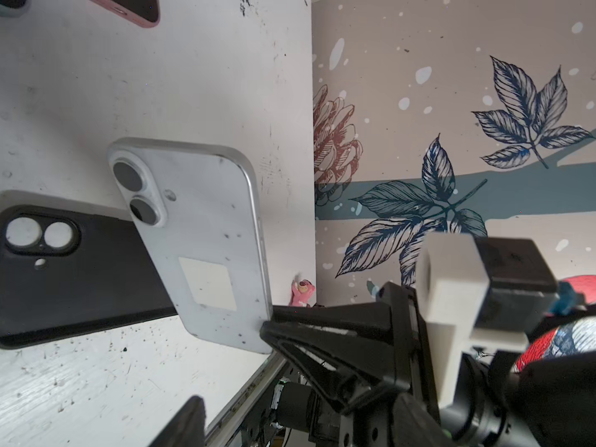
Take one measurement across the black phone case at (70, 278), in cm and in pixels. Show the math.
Real size ≈ 7.7 cm
Endpoints: (56, 209), (82, 333)
Size in the image = √((82 − 56)² + (333 − 209)²) = 127 px
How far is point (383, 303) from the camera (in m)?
0.191
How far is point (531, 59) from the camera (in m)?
0.523
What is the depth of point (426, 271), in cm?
12.9
